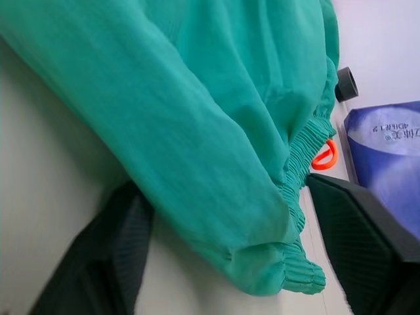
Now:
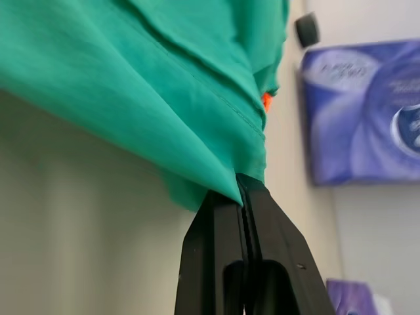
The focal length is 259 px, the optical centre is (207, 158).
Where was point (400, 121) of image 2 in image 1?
out of view
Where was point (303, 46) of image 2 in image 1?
[339, 100]
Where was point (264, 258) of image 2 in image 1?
on the gripper
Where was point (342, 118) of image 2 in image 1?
[404, 185]
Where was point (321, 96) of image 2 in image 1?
[377, 161]
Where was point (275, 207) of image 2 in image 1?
on the gripper
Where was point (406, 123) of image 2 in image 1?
out of view
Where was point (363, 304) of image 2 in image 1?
out of view
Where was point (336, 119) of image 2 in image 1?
[398, 187]
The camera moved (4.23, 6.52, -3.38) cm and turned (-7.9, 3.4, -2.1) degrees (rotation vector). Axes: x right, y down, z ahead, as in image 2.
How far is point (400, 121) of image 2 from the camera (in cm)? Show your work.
Same point in image 1: out of view, so can't triangulate
Depth ≈ 42.0 cm
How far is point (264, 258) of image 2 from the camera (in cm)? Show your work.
Same point in image 1: it moves with the camera, so can't triangulate
Depth ≈ 6.0 cm
